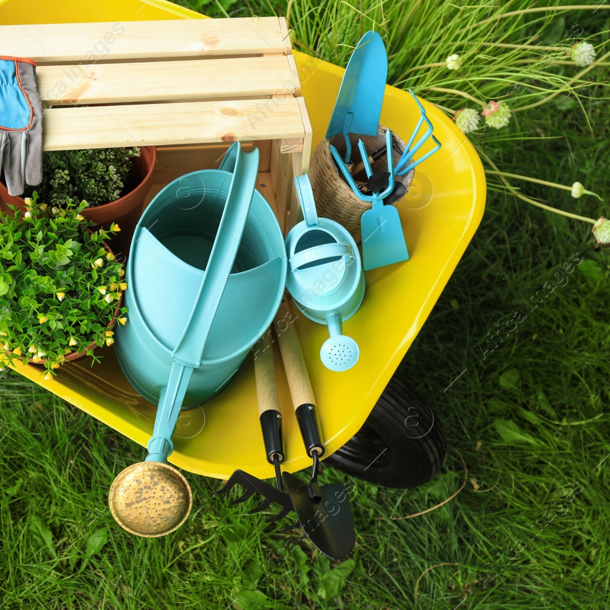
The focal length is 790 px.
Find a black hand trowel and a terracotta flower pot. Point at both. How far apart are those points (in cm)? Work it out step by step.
Black hand trowel: pixel (298, 495), depth ≈ 91.0 cm
Terracotta flower pot: pixel (118, 207), depth ≈ 98.1 cm
Difference across the image ≈ 40.6 cm
Depth difference = 98.1 - 91.0 = 7.1 cm
Distance = √(difference across the image² + depth difference²) = √(40.6² + 7.1²) = 41.2 cm
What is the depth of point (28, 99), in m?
0.872
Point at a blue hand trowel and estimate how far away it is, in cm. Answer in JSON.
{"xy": [361, 91], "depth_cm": 97.5}
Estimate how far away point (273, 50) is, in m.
0.958
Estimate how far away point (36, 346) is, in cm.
90.0
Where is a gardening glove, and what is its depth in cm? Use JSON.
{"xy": [3, 120], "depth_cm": 86.1}
